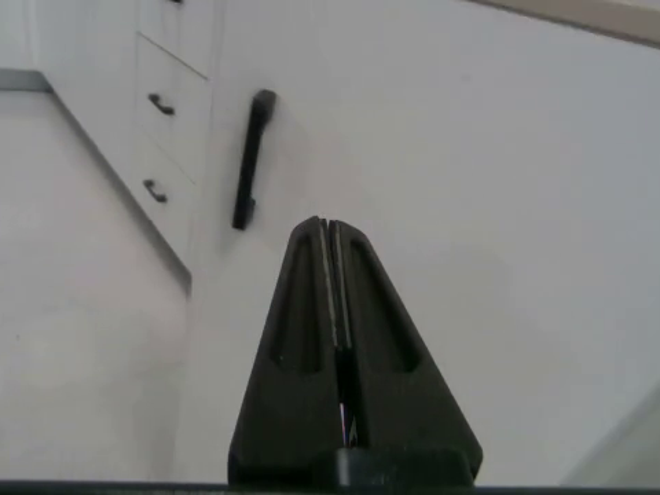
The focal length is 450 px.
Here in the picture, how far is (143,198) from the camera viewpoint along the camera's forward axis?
3.796 feet

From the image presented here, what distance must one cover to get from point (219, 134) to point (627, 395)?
0.700 meters

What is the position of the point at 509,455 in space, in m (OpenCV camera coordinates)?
(0.177, 0.207, 0.458)

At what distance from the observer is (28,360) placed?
0.872m

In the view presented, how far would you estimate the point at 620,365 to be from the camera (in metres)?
0.384

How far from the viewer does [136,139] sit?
1.146 m

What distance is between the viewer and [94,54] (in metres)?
1.335

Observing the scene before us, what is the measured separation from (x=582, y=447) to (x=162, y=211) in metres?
0.947

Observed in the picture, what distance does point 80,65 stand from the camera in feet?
4.744

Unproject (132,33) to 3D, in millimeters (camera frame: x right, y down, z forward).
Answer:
(-501, -542, 1090)

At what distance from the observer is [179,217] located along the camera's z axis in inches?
39.24

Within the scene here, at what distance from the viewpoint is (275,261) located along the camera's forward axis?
67.7 centimetres

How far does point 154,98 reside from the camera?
101.2cm

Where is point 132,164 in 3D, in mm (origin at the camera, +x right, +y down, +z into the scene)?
(-544, -228, 1186)
